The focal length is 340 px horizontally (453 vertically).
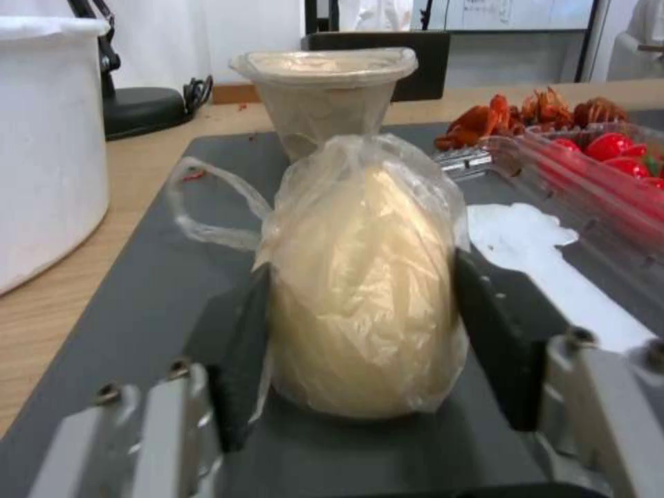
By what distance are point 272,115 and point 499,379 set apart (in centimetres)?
20.4

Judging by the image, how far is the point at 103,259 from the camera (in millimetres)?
194

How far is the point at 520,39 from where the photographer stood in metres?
2.657

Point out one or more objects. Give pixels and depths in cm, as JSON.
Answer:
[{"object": "beige paper bowl", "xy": [321, 96], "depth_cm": 21.2}]

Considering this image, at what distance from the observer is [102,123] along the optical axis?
217 mm

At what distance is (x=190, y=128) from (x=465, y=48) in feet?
8.895

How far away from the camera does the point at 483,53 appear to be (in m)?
2.640

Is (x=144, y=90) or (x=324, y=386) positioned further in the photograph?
(x=144, y=90)

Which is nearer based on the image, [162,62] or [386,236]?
[386,236]

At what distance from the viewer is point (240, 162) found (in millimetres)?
318

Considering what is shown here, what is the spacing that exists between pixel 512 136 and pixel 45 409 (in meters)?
0.298

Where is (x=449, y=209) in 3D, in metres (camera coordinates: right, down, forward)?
(0.043, -0.012, 0.120)

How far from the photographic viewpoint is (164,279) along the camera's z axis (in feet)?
0.568

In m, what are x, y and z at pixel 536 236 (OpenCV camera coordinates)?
(0.116, -0.007, 0.188)

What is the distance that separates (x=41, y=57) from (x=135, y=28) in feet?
1.563

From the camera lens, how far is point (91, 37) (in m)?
0.184

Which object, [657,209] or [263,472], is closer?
[263,472]

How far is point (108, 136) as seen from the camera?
0.386 m
